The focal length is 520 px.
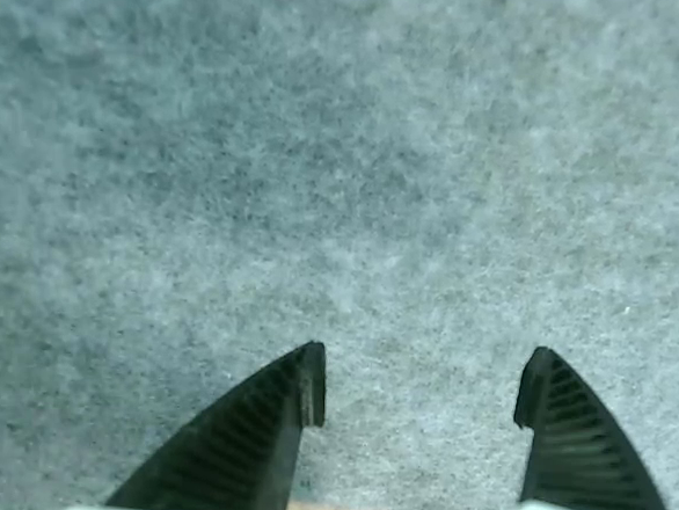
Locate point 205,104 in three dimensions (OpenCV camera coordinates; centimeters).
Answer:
(-3.4, -3.8, 13.6)

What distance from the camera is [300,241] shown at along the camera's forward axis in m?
0.147

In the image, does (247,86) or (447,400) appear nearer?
(247,86)

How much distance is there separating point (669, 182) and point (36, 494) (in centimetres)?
21.7

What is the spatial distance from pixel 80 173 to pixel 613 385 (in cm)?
16.7

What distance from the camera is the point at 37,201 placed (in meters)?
0.146

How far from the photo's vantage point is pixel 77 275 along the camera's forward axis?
0.152 m

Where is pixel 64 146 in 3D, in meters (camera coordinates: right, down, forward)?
(-0.072, -0.028, 0.141)

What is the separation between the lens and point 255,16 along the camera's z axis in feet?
0.424

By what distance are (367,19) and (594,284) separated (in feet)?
0.315

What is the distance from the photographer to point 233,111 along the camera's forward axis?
137 mm

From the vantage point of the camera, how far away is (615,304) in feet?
0.492

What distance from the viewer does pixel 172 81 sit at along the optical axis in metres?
0.135

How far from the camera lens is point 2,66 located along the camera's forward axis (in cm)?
13.5

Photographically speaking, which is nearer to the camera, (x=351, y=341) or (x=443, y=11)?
(x=443, y=11)

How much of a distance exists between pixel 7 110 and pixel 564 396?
15.0 centimetres

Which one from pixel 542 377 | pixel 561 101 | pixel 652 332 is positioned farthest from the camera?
pixel 652 332

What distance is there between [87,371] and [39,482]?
48 millimetres

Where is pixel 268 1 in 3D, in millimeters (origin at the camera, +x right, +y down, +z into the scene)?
(-17, -61, 128)

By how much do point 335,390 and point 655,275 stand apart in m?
0.099

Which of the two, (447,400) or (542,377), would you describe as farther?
(447,400)

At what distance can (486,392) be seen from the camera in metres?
0.160

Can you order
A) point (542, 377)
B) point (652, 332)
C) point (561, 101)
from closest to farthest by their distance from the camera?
point (542, 377) < point (561, 101) < point (652, 332)
